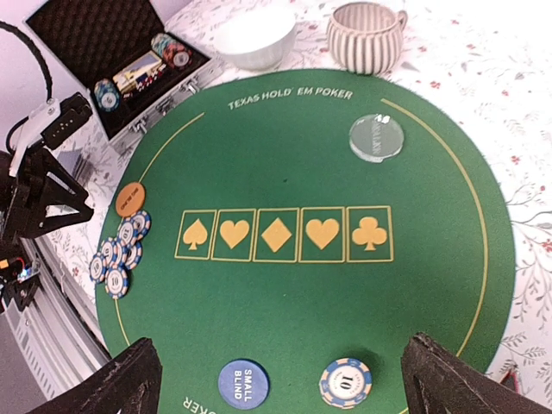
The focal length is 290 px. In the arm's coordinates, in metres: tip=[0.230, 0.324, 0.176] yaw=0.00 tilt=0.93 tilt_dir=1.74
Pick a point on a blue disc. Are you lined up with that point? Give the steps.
Blue disc: at (244, 385)
Spot straight below the gripper: (322, 346)
Gap right in the picture ≈ -0.071 m
Gap up in the picture ≈ -0.036 m
Picture right, in the arm's axes = (cos(yaw), sin(yaw)) = (cos(0.00), sin(0.00)) = (1.000, 0.000)
Picture up, in the arm's axes = (-sin(yaw), cos(yaw)) = (0.000, 1.000)
Move = gap right × picture right + gap up × picture up = -0.071 × (1.000, 0.000) + (-0.036) × (0.000, 1.000) = (-0.071, -0.036) m
New position = tip + move = (0.230, 0.324) + (-0.071, -0.036) = (0.159, 0.288) m
Length of the move = √((-0.071)² + (-0.036)²) = 0.080 m
Lined up (within 0.02 m)? 0.080 ≥ 0.02, so no
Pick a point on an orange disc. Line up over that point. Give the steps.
Orange disc: at (131, 198)
Spot straight below the gripper: (322, 346)
Gap right in the picture ≈ -0.229 m
Gap up in the picture ≈ 0.173 m
Picture right, in the arm's axes = (cos(yaw), sin(yaw)) = (cos(0.00), sin(0.00)) = (1.000, 0.000)
Picture up, in the arm's axes = (-sin(yaw), cos(yaw)) = (0.000, 1.000)
Move = gap right × picture right + gap up × picture up = -0.229 × (1.000, 0.000) + 0.173 × (0.000, 1.000) = (-0.229, 0.173) m
New position = tip + move = (0.230, 0.324) + (-0.229, 0.173) = (0.001, 0.497) m
Length of the move = √((-0.229)² + 0.173²) = 0.287 m
Already lined up (within 0.02 m)? 0.287 ≥ 0.02, so no
